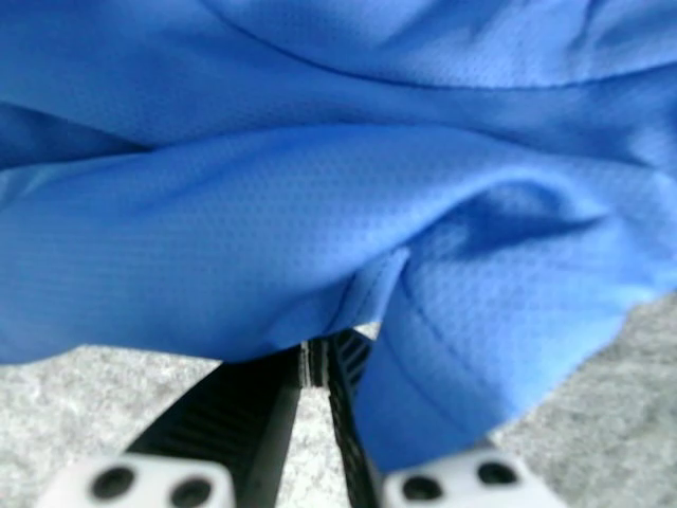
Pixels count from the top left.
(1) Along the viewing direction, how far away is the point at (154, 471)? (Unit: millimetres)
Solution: 72
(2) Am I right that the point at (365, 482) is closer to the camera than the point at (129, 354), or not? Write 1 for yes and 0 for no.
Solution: 1
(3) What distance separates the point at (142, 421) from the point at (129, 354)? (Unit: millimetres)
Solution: 20
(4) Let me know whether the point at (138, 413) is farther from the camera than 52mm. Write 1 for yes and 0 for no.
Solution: 1
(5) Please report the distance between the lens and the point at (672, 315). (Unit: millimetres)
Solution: 118
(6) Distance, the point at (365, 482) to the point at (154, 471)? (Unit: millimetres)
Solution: 33
